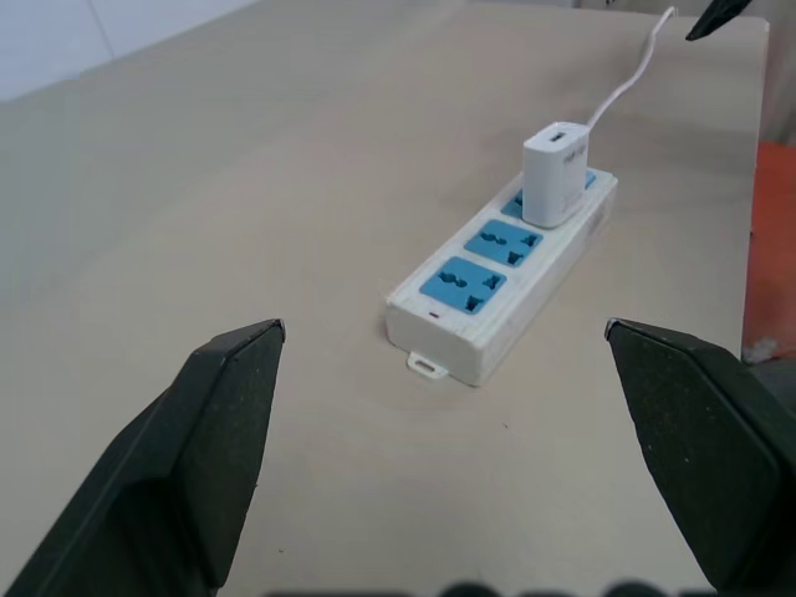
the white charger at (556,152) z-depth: 0.255 m.
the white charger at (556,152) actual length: 0.060 m.
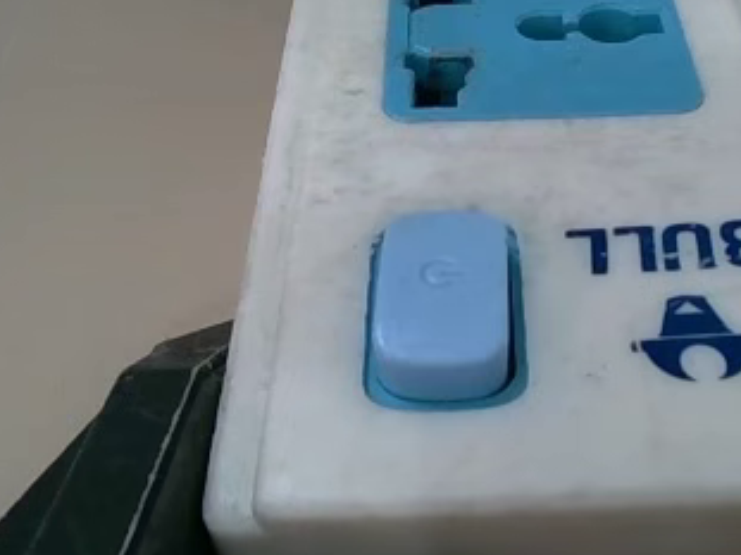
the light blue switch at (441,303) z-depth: 0.069 m.
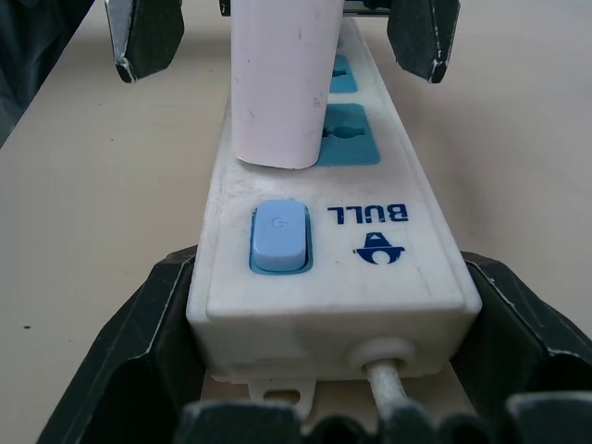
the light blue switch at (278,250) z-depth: 0.071 m.
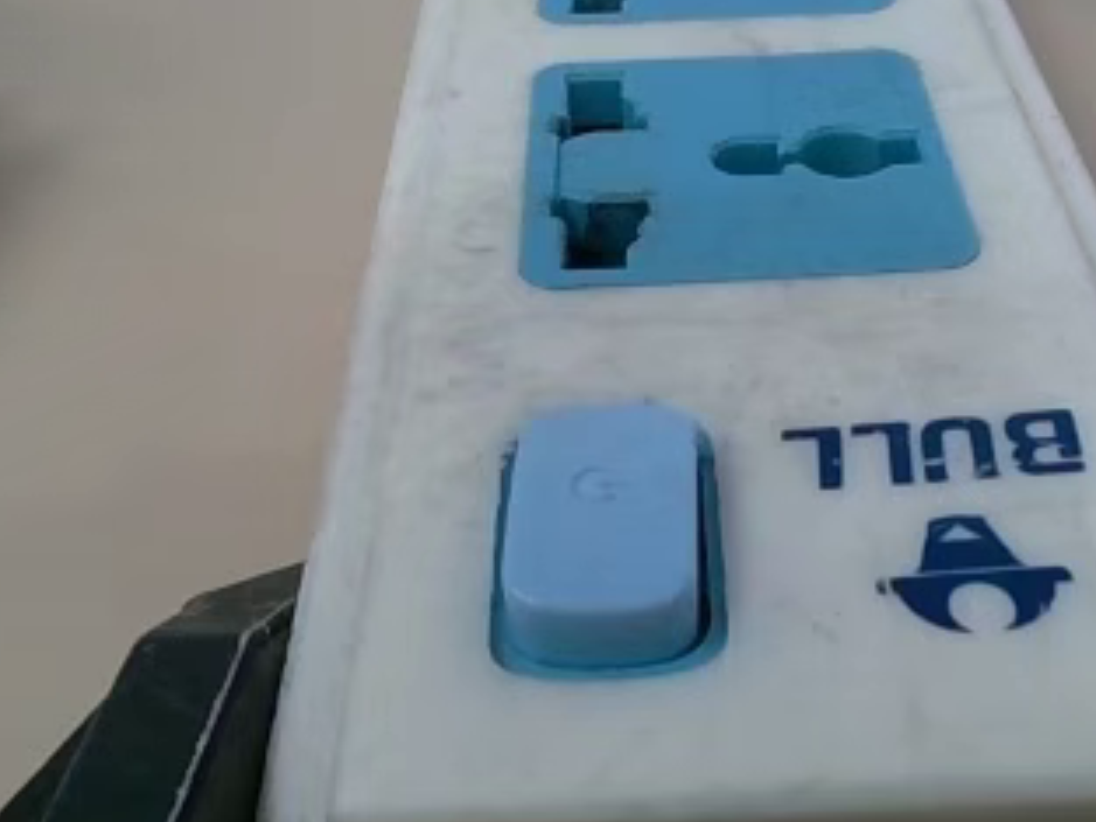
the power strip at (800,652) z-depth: 0.071 m.
